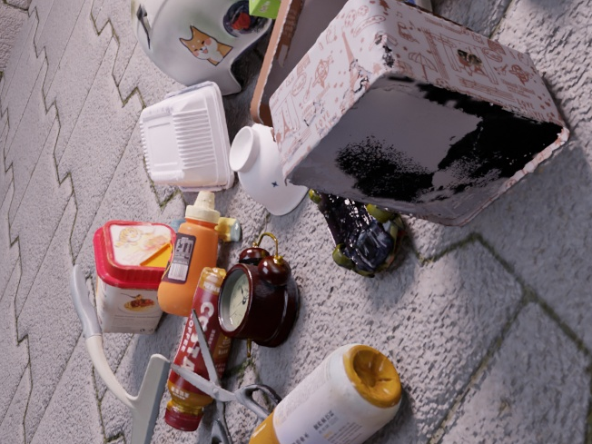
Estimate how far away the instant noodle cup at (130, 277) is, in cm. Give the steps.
Edges: (132, 221), (132, 333)
Actual size parallel to the image plane ≈ 14.9 cm
Apparent size = 333 − 221 = 112 px
Focal length ≈ 830 px
Distance = focal length × actual size ÷ apparent size = 830 × 14.9 ÷ 112 = 110.4 cm
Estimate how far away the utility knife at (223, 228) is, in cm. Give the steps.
Edges: (171, 227), (242, 228)
Actual size parallel to the image plane ≈ 9.0 cm
Apparent size = √((242 − 171)² + (228 − 227)²) = 71 px
Distance = focal length × actual size ÷ apparent size = 830 × 9.0 ÷ 71 = 105.2 cm
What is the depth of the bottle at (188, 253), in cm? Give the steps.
Edges: (213, 192), (172, 315)
Actual size parallel to the image plane ≈ 15.4 cm
Apparent size = √((213 − 172)² + (315 − 192)²) = 130 px
Distance = focal length × actual size ÷ apparent size = 830 × 15.4 ÷ 130 = 98.3 cm
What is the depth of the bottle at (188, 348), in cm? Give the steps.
Edges: (224, 268), (179, 430)
Actual size parallel to the image plane ≈ 18.4 cm
Apparent size = √((224 − 179)² + (430 − 268)²) = 168 px
Distance = focal length × actual size ÷ apparent size = 830 × 18.4 ÷ 168 = 90.9 cm
